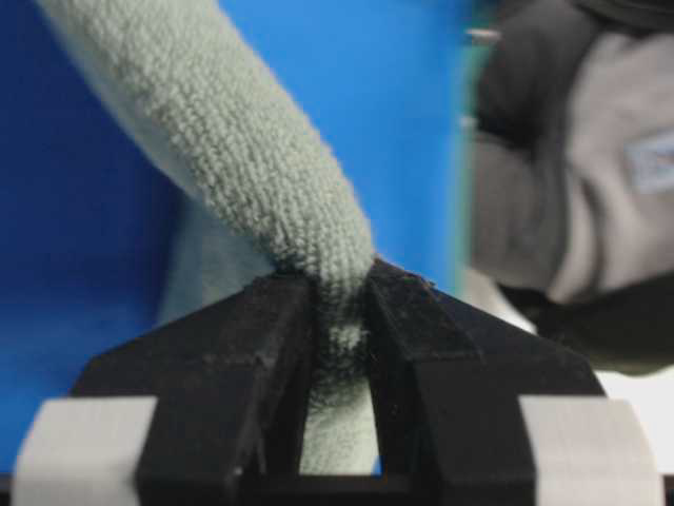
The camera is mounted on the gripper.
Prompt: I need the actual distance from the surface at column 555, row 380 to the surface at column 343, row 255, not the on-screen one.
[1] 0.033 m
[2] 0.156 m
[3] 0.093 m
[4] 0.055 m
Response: 4

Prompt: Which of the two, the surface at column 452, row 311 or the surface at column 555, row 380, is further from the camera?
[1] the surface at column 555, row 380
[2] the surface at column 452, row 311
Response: 2

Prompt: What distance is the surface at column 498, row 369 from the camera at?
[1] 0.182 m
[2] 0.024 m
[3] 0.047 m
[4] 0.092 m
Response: 4

